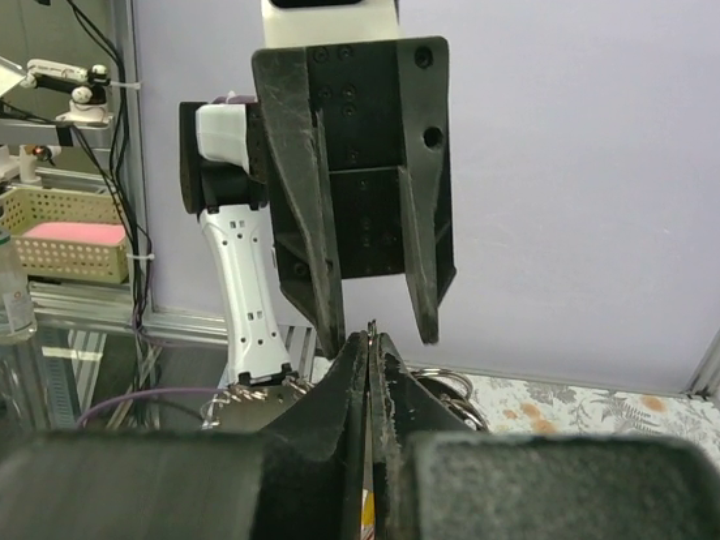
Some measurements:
The camera sees pixel (131, 223) at a depth of seventy-nine centimetres.
Seen from the camera, of pixel (672, 389) and pixel (318, 141) the further one is pixel (672, 389).
Pixel (273, 326) is farther from the camera than pixel (425, 165) by thirty-seven centimetres.
Between pixel (672, 389) and pixel (318, 141), the distance is one hundred one centimetres.
The distance between the camera and pixel (281, 343) comes out to fifty-six centimetres.
